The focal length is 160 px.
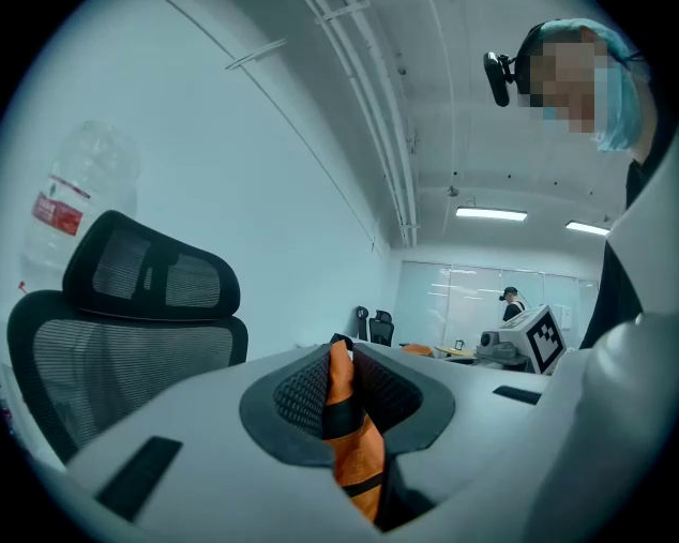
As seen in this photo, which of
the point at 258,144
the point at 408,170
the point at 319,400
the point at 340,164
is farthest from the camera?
the point at 408,170

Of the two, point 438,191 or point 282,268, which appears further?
point 438,191

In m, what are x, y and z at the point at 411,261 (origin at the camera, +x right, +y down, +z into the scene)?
(1.679, -0.220, 3.569)

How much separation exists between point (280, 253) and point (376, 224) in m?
2.035

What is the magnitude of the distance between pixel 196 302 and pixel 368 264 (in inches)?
91.13

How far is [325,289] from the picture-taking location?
59.54 inches

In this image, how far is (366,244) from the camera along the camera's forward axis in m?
2.335

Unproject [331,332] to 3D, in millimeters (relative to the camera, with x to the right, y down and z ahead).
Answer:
(-87, 658, 1682)

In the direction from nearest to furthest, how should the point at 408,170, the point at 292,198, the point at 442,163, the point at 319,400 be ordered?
the point at 319,400, the point at 292,198, the point at 408,170, the point at 442,163

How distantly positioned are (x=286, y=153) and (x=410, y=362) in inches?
49.45

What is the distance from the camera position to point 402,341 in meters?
3.219

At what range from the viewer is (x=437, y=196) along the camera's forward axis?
9.721ft

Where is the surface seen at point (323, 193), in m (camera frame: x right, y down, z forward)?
(-0.138, -0.693, 1.343)

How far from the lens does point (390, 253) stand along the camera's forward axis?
3774 millimetres

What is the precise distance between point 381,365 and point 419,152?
3.579m

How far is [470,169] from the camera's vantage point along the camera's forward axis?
2.274 metres

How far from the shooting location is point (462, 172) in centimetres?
242.3

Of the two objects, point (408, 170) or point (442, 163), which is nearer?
point (408, 170)

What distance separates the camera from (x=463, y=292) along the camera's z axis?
2.963 metres

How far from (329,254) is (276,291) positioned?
0.662 m

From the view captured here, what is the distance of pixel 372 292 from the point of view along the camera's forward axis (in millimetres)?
2710

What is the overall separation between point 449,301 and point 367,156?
319.3 centimetres

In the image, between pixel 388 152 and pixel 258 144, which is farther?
pixel 388 152
